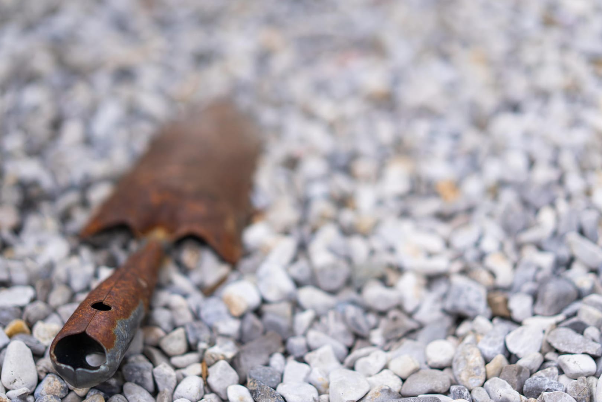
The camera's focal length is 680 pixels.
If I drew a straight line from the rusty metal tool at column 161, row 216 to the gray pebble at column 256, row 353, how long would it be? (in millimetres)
90 millimetres
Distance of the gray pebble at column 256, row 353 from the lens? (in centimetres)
30.7 centimetres
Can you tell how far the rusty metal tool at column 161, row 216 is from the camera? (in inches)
13.7 inches
